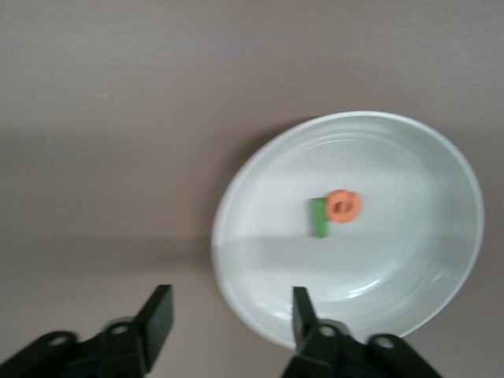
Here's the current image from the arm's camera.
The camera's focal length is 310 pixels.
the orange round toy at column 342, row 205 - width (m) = 0.027
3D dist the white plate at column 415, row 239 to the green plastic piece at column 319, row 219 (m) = 0.084
